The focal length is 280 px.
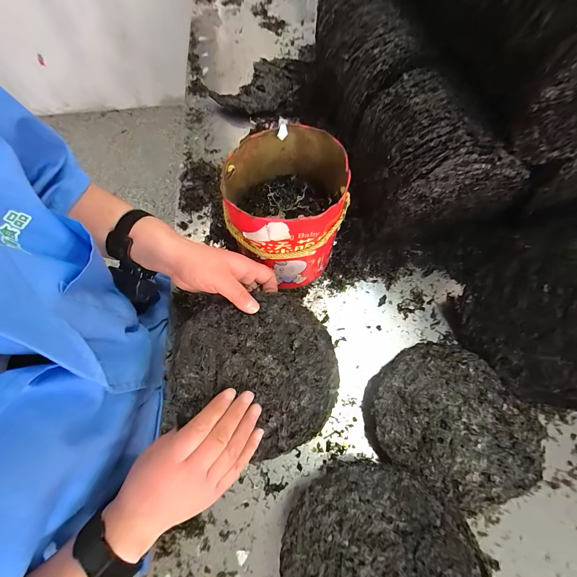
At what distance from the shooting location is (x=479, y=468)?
0.342 metres

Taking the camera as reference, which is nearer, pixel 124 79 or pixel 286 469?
pixel 286 469

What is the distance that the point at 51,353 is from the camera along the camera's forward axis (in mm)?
186

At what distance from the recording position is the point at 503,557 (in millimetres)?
337

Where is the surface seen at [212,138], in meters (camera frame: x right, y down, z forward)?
(-0.170, -0.335, 0.622)

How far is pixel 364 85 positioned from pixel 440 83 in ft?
0.351

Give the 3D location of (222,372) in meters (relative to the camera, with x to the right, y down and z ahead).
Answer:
(-0.074, 0.093, 0.308)

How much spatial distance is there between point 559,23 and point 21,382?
53.3 centimetres

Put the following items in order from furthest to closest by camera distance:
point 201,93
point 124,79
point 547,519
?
point 124,79 → point 201,93 → point 547,519

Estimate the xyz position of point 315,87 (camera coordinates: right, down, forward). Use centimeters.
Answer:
(5.9, -44.2, 61.6)

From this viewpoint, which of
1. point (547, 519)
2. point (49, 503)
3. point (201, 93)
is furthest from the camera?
point (201, 93)

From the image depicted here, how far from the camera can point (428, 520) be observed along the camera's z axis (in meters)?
0.305

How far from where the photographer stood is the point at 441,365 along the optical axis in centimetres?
39.2

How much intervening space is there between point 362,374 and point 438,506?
168 millimetres

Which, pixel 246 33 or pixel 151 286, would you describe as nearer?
pixel 151 286

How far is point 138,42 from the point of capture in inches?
50.07

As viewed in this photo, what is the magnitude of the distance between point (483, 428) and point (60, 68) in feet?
7.223

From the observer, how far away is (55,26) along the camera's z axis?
1276 mm

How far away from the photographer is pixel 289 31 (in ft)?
2.523

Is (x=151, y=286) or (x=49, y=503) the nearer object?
(x=49, y=503)

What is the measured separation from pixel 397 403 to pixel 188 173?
0.559 metres

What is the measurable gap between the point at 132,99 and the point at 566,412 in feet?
6.864

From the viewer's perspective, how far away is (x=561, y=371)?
1.112 ft
